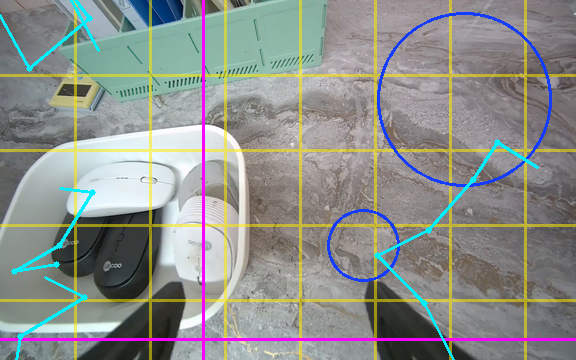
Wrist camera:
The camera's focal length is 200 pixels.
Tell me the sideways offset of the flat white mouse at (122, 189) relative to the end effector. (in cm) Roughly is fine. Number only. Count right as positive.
-17
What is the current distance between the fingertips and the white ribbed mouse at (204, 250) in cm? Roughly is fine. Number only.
10
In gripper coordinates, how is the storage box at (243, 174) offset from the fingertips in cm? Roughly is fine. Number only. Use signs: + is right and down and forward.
(-3, -1, 10)
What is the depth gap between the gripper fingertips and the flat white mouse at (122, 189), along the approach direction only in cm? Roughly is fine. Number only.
13
